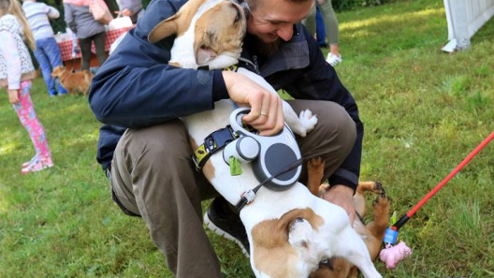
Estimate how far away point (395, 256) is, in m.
2.297
